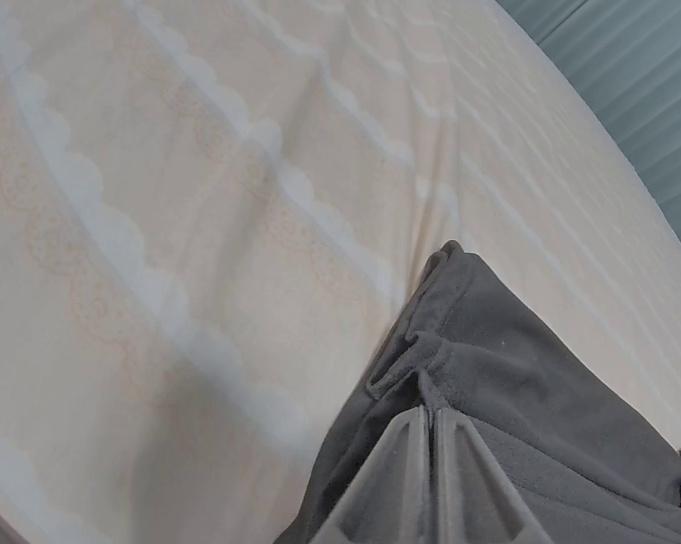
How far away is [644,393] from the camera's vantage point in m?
0.230

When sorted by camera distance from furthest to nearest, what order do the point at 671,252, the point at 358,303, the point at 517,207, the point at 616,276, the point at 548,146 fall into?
the point at 671,252 → the point at 548,146 → the point at 616,276 → the point at 517,207 → the point at 358,303

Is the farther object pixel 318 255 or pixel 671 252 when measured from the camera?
pixel 671 252

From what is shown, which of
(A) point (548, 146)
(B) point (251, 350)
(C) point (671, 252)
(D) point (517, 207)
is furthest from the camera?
(C) point (671, 252)

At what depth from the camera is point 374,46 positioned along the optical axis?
0.242m

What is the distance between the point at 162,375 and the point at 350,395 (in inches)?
2.63

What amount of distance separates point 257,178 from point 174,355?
78 millimetres

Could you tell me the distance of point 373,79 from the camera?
8.59 inches

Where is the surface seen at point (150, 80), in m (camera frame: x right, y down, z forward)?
(-0.096, -0.087, 0.136)

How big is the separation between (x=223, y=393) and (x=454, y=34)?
0.506 metres

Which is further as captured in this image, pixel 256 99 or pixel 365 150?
pixel 365 150

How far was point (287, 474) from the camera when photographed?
10.3 centimetres

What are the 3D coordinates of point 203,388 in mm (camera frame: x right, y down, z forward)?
(-46, 37, 104)

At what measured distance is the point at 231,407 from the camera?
0.106 m

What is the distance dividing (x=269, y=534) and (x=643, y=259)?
63.3 centimetres

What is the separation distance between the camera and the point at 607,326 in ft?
0.790

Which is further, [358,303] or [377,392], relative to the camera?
[358,303]

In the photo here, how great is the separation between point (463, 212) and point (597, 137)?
79.8cm

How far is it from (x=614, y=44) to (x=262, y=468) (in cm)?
166.8

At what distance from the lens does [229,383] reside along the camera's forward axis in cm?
10.9

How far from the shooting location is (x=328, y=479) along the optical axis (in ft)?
0.347

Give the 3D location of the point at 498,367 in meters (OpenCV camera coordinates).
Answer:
(0.072, 0.046, 0.137)

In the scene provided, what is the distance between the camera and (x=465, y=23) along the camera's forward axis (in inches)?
17.43
